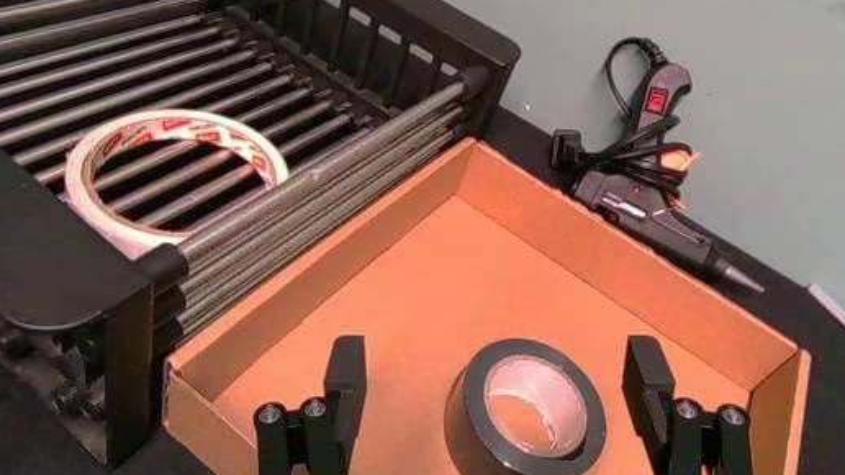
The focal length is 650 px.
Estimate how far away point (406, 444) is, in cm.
24.8
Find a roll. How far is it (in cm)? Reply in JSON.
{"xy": [523, 413], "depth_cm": 27.5}
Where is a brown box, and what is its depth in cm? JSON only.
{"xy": [472, 257], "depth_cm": 34.0}
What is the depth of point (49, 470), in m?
0.206
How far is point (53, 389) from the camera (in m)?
0.218
